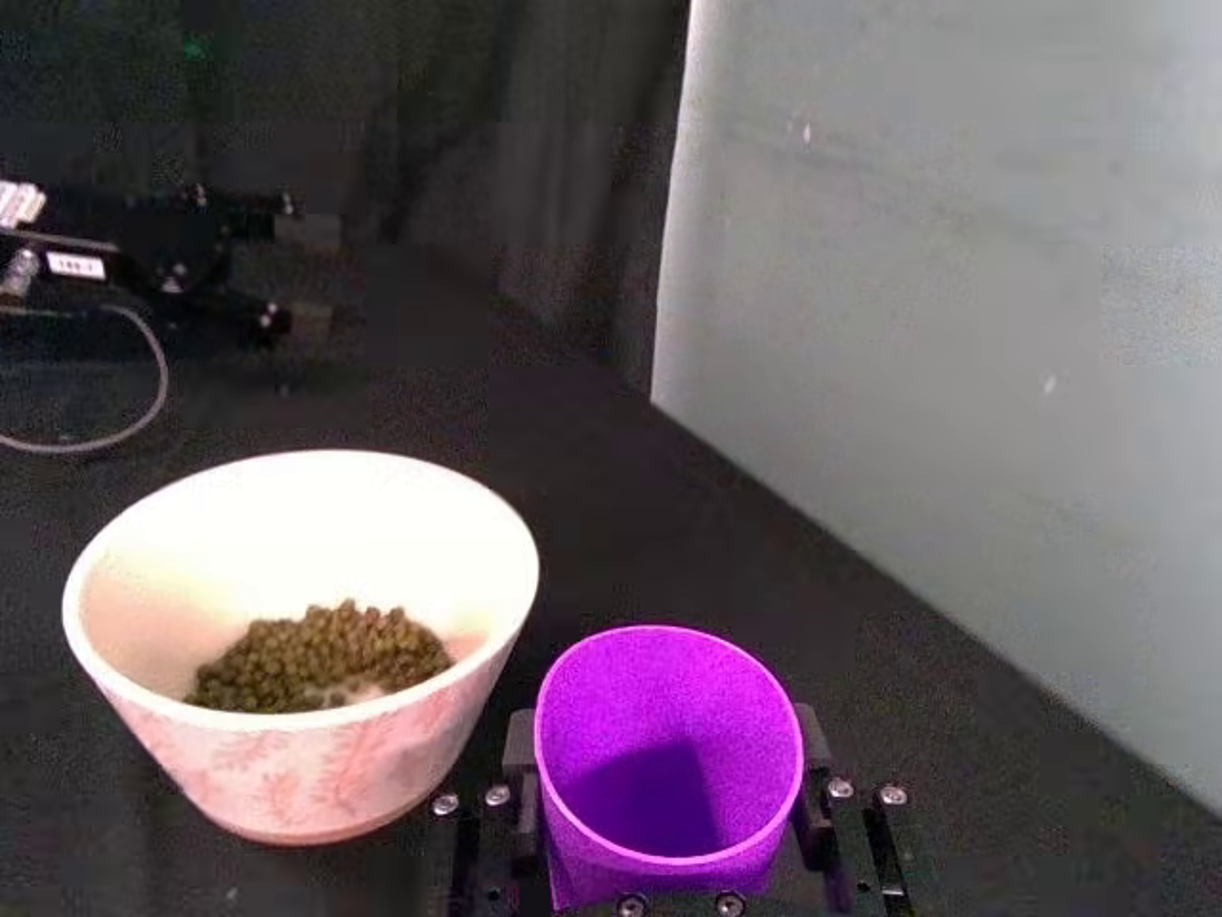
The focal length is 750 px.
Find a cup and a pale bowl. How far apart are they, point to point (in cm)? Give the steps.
Cup: at (663, 751), depth ≈ 16.5 cm
Pale bowl: at (117, 572), depth ≈ 22.3 cm
Offset in the image plane ≈ 16.2 cm
Depth offset = 22.3 - 16.5 = 5.8 cm
Total distance = √(offset in the image plane² + depth offset²) = √(16.2² + 5.8²) = 17.2 cm
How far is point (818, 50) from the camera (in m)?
0.731
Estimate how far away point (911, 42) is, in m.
0.650
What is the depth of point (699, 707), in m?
0.161
